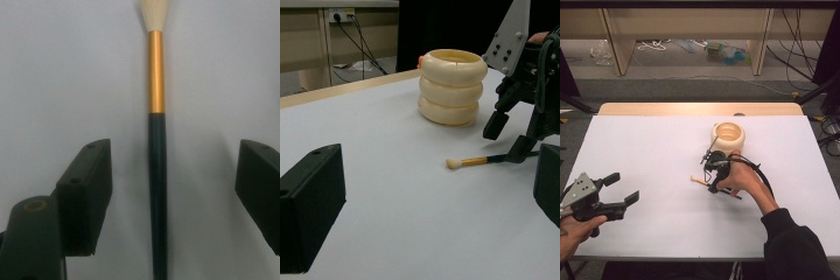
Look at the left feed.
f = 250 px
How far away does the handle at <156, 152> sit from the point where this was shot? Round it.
I'd estimate 11 cm.
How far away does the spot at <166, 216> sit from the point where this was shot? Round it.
I'd estimate 11 cm.
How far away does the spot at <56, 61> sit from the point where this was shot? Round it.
I'd estimate 12 cm.
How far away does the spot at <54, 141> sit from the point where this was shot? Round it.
I'd estimate 12 cm.
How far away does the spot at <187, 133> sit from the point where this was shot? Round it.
I'd estimate 12 cm.
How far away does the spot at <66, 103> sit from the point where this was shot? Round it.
I'd estimate 12 cm.
